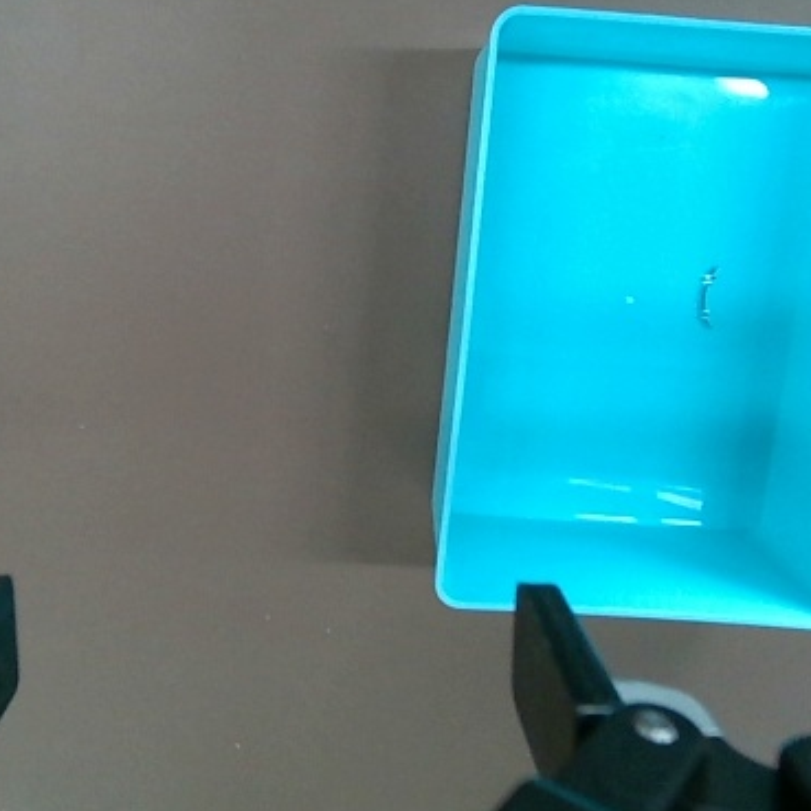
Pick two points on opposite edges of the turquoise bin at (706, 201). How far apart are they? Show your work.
True size ≈ 31.5 cm
Edge pixels: (670, 619), (729, 22)
Size in pixels = sqrt((729 - 670)^2 + (619 - 22)^2) = 600 px
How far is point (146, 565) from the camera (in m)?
0.57
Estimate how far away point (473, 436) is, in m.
0.55
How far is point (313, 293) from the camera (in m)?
0.54
